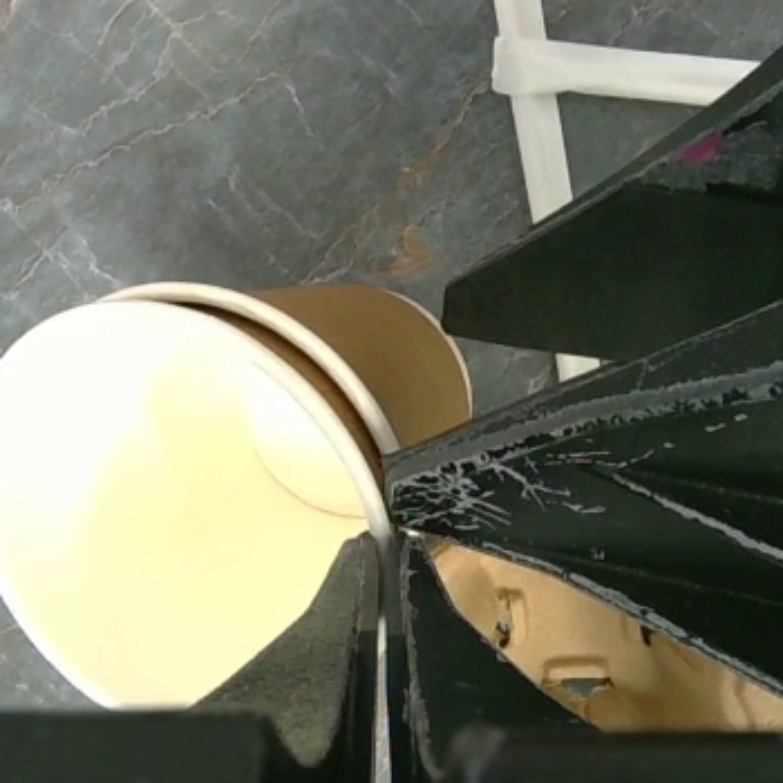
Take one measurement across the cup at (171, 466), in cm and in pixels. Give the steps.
Actual size ≈ 10.2 cm
Opposite edges: (9, 607), (375, 291)
Apparent size = √((375 − 9)² + (607 − 291)²) = 484 px
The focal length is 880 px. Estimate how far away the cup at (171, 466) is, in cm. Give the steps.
Depth = focal length × actual size ÷ apparent size = 880 × 10.2 ÷ 484 = 18.5 cm
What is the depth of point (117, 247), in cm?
26.5
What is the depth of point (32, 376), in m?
0.152
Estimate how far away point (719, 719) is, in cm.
24.2
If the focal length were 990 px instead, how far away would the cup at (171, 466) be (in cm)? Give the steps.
Depth = focal length × actual size ÷ apparent size = 990 × 10.2 ÷ 484 = 20.9 cm
